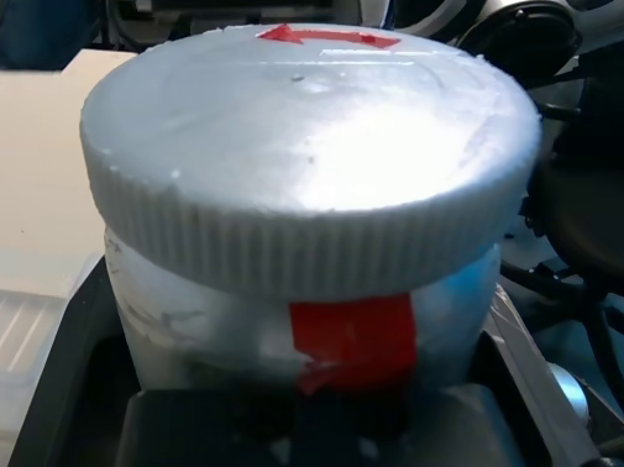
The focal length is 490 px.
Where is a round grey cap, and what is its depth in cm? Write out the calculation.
Position in the image: (315, 163)
Endpoints: (87, 163), (531, 163)
Size in pixels = 531 - 87 = 444 px
Physical size ≈ 5.4 cm
Depth = focal length · physical size / size in pixels = 490 · 5.4 / 444 = 6.0 cm
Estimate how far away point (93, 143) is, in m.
0.060
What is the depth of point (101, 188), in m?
0.060
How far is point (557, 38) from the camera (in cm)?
29.1
